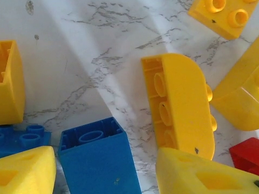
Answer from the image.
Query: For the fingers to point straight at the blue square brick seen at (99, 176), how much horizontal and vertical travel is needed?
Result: Left: 0.3 cm, then down: 0.7 cm
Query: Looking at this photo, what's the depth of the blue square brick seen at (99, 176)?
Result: 9.5 cm
